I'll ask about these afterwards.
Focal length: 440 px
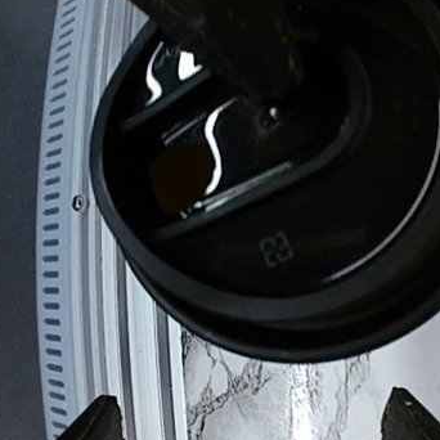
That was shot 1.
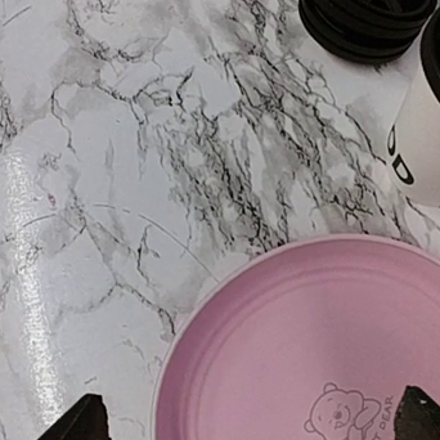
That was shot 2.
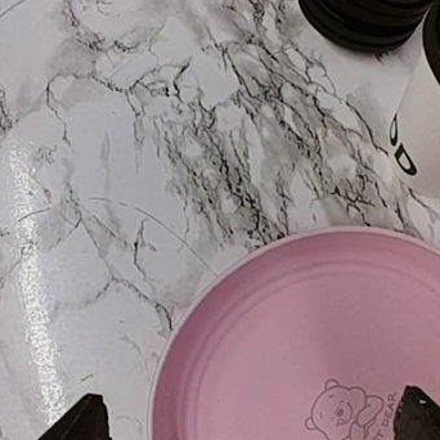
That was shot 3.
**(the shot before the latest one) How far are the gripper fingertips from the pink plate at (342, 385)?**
14.9 cm

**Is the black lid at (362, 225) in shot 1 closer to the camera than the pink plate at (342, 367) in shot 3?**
yes

